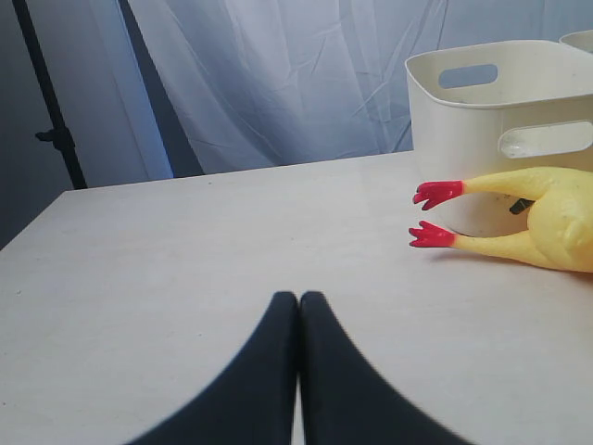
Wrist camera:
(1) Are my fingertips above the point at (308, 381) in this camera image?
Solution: Yes.
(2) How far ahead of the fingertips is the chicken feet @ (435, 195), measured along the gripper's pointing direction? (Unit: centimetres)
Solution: Looks like 28.7 cm.
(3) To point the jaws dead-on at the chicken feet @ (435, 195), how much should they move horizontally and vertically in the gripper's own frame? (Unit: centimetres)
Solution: Move the gripper 12.5 cm right and 6.7 cm down.
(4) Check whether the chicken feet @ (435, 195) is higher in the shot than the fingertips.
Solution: Yes.
